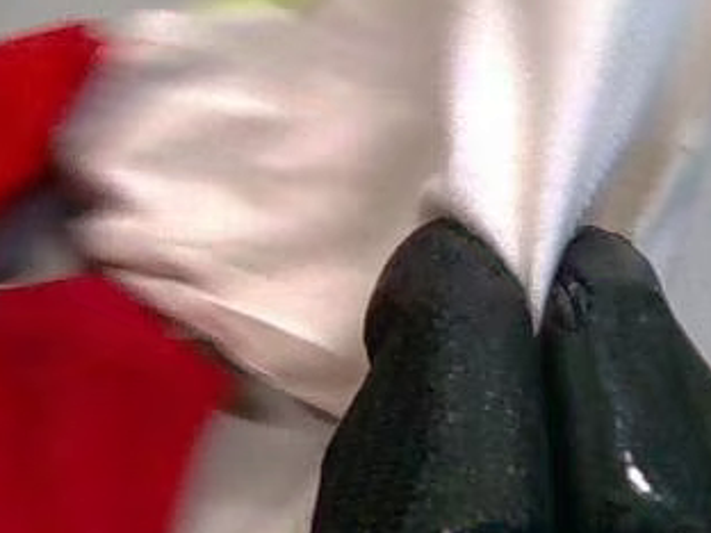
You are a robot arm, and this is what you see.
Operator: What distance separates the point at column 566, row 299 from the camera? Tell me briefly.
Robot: About 7 cm.
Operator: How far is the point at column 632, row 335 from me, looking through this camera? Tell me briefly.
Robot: Estimated at 7 cm.
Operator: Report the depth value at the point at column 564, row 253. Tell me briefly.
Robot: Approximately 8 cm.
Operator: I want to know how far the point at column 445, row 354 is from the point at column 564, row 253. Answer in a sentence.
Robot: It's about 2 cm.
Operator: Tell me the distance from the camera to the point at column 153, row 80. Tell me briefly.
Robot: Roughly 33 cm from the viewpoint.
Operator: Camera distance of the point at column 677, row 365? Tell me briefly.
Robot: 7 cm or so.
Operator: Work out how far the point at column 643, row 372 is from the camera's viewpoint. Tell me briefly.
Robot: Approximately 7 cm.
